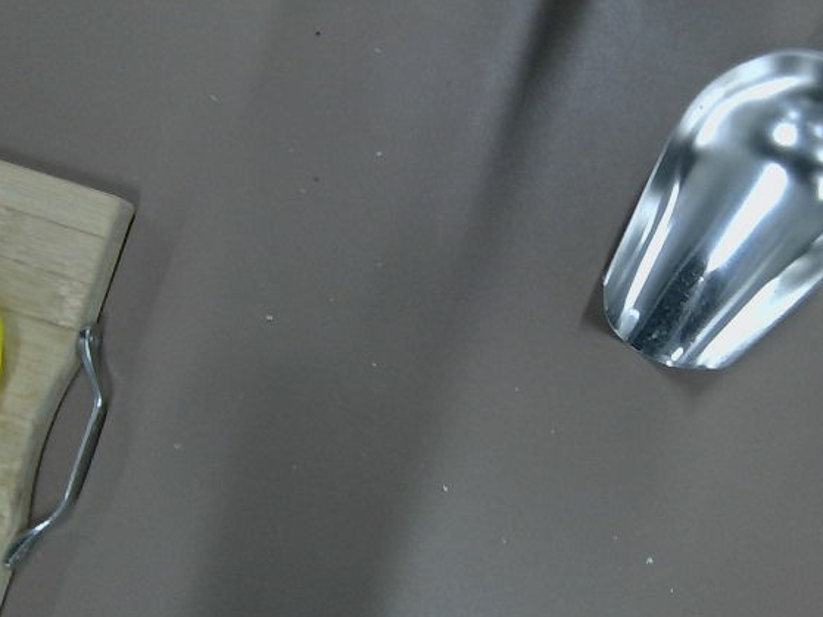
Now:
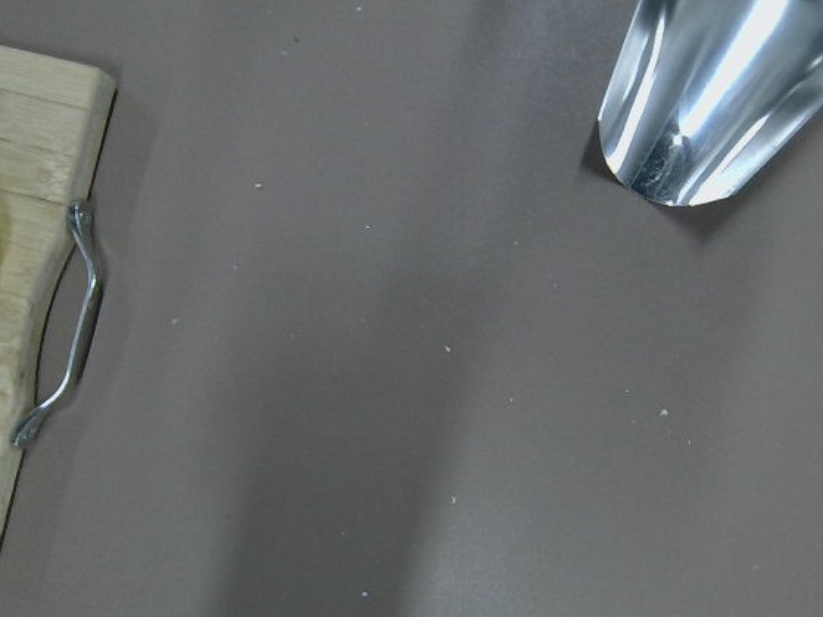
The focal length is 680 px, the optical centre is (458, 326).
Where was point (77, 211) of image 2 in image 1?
[87, 335]
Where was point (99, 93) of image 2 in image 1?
[118, 221]
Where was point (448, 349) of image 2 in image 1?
[445, 489]
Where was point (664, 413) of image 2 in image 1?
[650, 561]
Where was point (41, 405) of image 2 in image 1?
[37, 527]
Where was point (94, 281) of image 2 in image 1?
[100, 402]
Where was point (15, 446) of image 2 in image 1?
[7, 567]
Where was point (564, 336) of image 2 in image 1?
[559, 482]
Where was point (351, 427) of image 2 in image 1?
[347, 562]
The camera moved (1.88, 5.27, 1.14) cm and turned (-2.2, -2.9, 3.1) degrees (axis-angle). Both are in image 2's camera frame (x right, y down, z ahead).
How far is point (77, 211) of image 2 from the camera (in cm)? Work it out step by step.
Same point in image 1: (87, 335)
Lens distortion: small
With the camera's turn undone = (87, 335) rotated by (2.2, 2.9, -3.1) degrees = (131, 328)
Parallax in y = 328 - 211 = 117 px
Pixels from centre = 328 - 326 = 2 px
Depth = (focal length * move down - pixels from centre * move ahead) / parallax = (680 * 5.27 - 2 * 1.14) / 117 = (3583.6 - 2.28) / 117 = 3581.32 / 117 = 30.6 cm
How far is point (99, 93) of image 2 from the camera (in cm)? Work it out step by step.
Same point in image 1: (118, 221)
Lens distortion: small
With the camera's turn undone = (118, 221) rotated by (2.2, 2.9, -3.1) degrees = (152, 214)
Parallax in y = 214 - 93 = 121 px
Pixels from centre = 214 - 326 = -112 px
Depth = (focal length * move down - pixels from centre * move ahead) / parallax = (680 * 5.27 - (-112) * 1.14) / 121 = (3583.6 - (-127.68)) / 121 = 3711.28 / 121 = 30.7 cm
